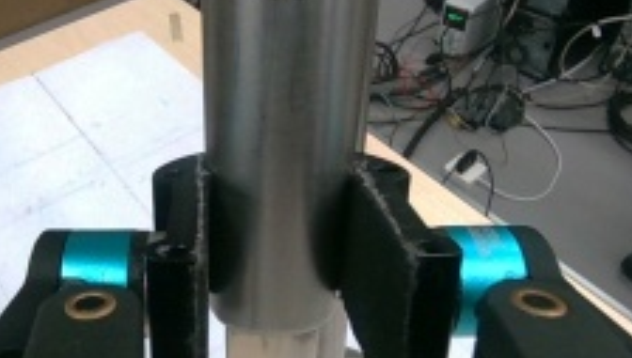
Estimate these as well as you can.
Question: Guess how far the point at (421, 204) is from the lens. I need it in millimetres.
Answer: around 510 mm

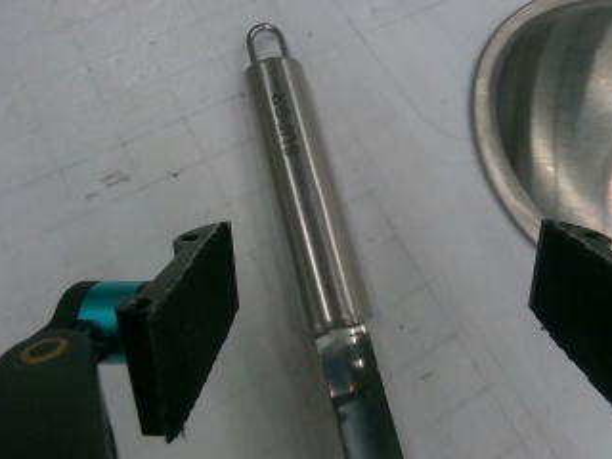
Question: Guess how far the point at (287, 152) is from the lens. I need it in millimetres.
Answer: around 142 mm

